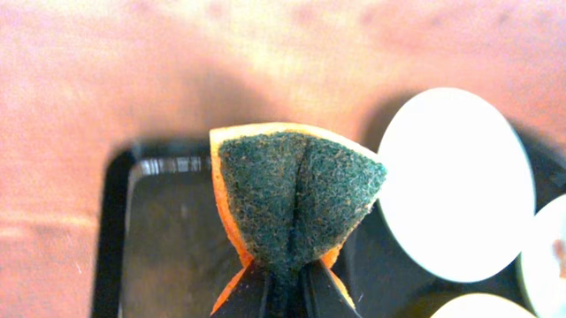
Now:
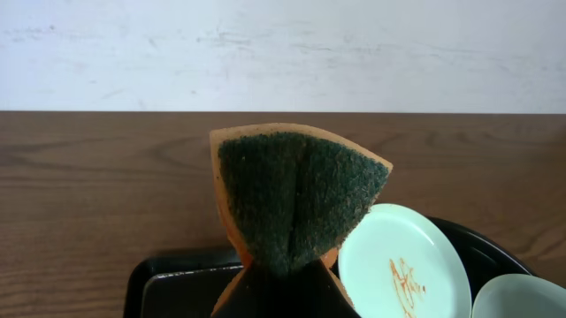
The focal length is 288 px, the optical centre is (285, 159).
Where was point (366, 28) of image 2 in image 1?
out of view
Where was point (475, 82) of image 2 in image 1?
out of view
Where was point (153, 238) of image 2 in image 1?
[137, 116]
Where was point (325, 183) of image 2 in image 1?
moved
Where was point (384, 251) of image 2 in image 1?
[432, 152]
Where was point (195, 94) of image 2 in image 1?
out of view
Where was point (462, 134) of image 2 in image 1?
[549, 13]
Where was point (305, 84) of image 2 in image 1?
out of view
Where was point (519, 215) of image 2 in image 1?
out of view
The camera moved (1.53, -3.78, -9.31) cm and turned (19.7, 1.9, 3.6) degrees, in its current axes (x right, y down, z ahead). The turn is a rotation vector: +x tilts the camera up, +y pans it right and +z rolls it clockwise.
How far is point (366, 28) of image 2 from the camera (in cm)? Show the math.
Match in image 1: out of view, so can't triangulate
Depth by eye ~ 46.7 cm
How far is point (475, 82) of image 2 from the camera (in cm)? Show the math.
Match in image 1: out of view, so can't triangulate
Depth by eye ~ 62.5 cm
